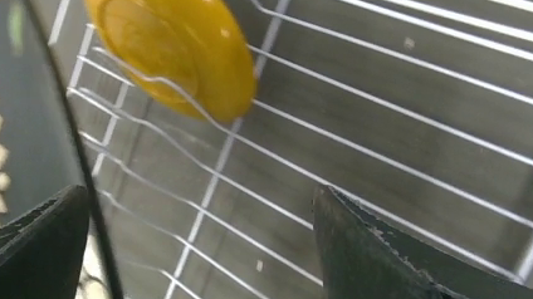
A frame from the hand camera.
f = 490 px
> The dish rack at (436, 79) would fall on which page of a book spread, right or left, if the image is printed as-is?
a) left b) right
b
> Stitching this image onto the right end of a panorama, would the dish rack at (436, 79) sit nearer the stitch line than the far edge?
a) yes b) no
b
